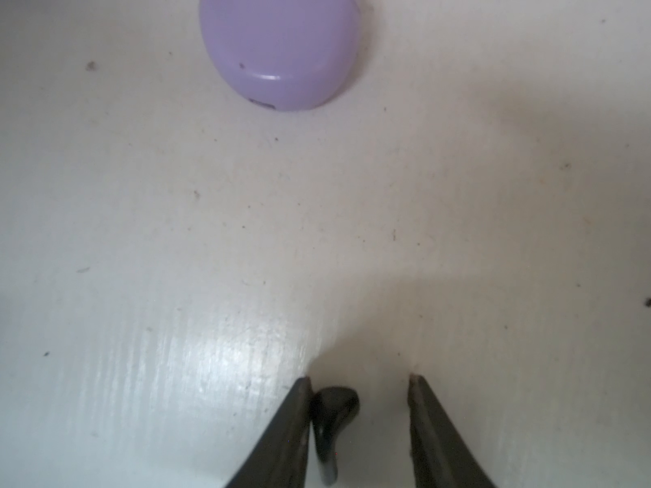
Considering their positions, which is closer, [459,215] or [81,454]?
[459,215]

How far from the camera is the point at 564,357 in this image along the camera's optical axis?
0.288 feet

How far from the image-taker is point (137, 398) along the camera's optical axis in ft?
0.357

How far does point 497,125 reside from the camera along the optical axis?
8.9 cm

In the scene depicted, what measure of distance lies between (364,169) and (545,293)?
7.6 cm

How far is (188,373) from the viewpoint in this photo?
0.107 m

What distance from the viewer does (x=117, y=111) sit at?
10.6 cm

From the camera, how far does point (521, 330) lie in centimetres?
9.0

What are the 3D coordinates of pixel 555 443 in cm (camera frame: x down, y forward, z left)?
(6.7, 8.9, -8.2)

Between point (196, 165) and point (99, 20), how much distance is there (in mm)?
60

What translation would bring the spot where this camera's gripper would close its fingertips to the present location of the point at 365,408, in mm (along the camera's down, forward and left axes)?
(8, 4, -3)

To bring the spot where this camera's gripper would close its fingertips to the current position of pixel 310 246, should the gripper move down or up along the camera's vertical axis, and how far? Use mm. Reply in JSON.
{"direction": "up", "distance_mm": 47}

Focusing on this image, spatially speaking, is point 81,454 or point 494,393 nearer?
point 494,393

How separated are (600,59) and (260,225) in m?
0.132

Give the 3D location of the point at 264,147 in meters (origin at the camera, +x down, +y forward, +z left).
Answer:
(-0.032, 0.099, 0.021)

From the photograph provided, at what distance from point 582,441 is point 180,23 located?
0.199m

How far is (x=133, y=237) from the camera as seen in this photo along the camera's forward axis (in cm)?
10.6

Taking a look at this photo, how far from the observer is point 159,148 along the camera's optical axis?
10.4cm

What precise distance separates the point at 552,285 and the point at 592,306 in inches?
0.61

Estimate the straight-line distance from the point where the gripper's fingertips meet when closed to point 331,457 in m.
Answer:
0.022

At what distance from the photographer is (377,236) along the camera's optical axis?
96 mm

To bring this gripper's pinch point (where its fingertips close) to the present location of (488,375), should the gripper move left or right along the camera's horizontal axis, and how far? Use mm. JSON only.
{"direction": "right", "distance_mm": 47}

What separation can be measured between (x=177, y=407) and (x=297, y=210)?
7.9 cm

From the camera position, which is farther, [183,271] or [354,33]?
[183,271]

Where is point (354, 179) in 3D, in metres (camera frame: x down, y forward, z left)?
(-0.022, 0.096, -0.011)
